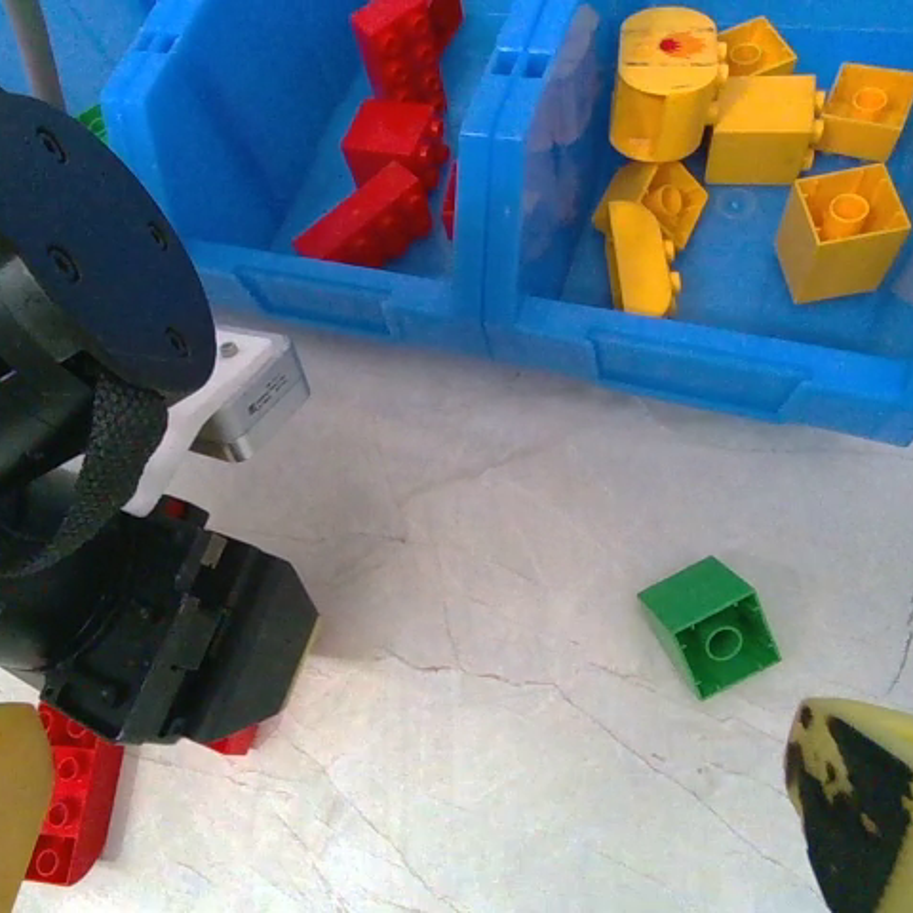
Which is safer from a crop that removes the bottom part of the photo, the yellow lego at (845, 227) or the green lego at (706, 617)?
the yellow lego
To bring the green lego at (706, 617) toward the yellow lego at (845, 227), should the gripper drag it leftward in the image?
no
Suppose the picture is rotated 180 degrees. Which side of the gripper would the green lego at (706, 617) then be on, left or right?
left
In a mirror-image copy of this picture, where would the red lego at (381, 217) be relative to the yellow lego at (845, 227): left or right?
right
